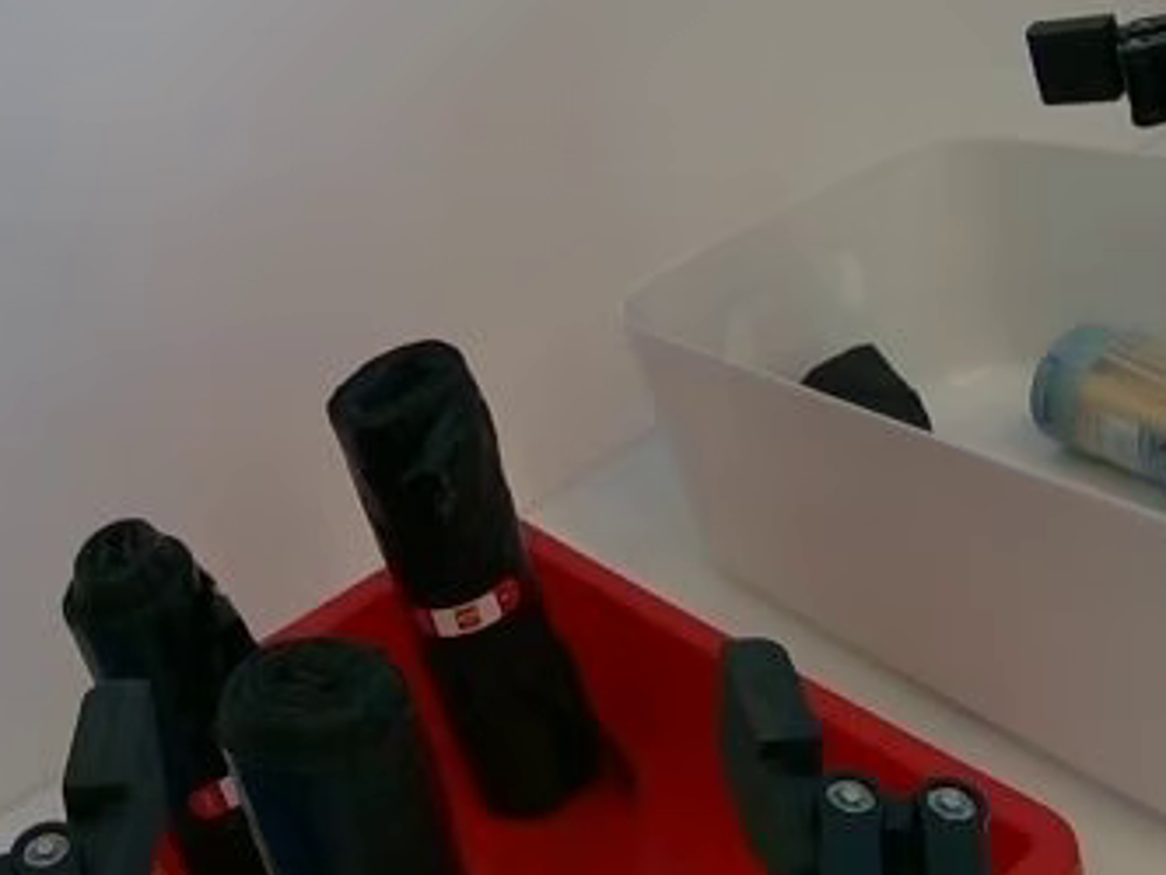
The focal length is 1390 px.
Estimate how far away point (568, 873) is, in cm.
42.7
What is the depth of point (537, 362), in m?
0.623
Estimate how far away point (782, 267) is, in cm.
57.4
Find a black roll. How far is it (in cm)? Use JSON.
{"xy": [411, 414], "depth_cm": 39.3}
